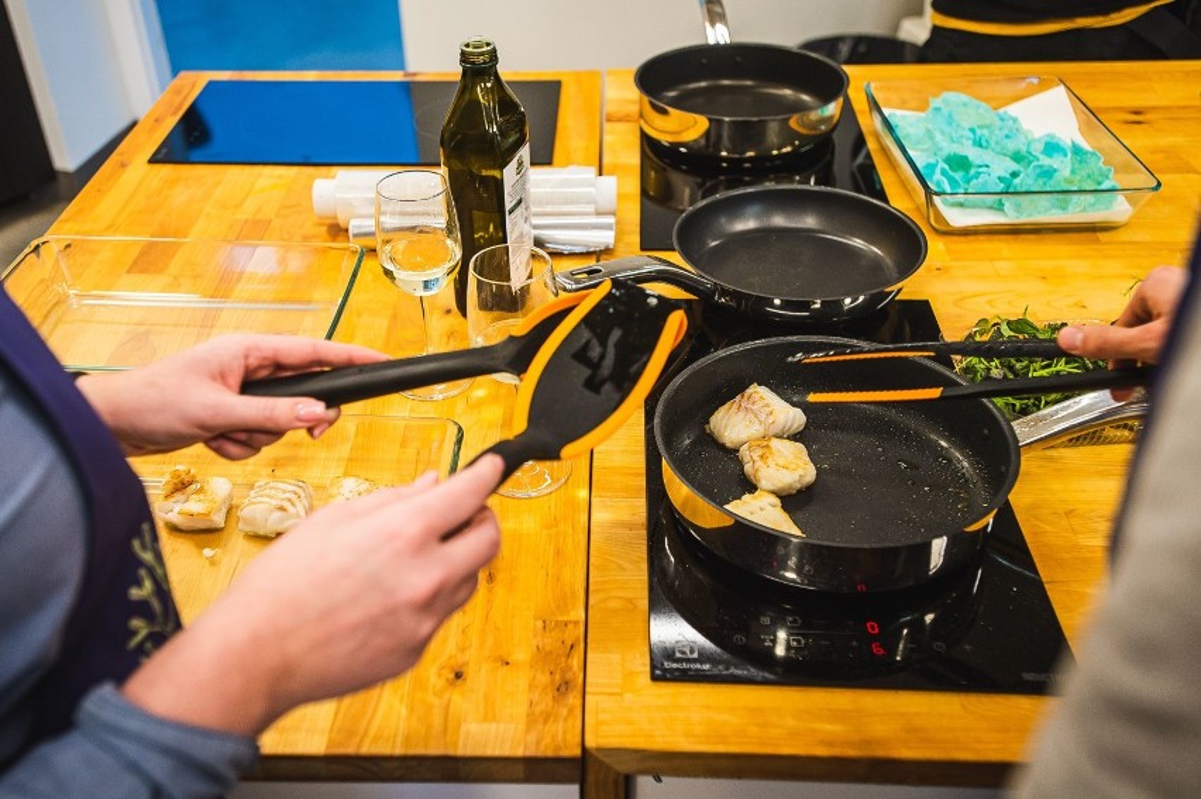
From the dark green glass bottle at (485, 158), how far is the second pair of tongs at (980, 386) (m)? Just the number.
0.484

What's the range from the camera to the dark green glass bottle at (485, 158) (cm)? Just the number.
137.9

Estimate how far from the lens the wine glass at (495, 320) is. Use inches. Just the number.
53.3

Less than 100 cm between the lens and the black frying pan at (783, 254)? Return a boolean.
false

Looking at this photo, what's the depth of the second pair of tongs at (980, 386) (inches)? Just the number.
46.8

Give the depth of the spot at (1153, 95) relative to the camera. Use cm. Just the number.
189.1

